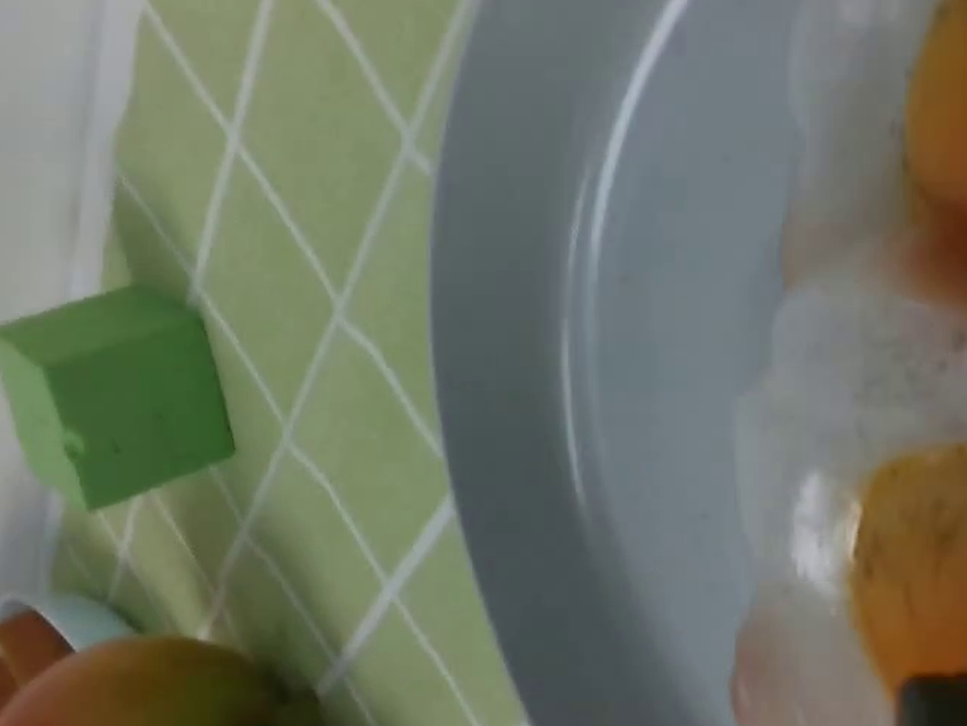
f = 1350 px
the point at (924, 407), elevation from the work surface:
1.9 centimetres.
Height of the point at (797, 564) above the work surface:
1.7 centimetres.
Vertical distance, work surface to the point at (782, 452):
1.7 centimetres.
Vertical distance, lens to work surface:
11.6 centimetres.
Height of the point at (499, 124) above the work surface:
1.7 centimetres.
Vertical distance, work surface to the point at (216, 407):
0.0 centimetres.
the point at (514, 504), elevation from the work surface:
1.6 centimetres.
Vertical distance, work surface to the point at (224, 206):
0.0 centimetres.
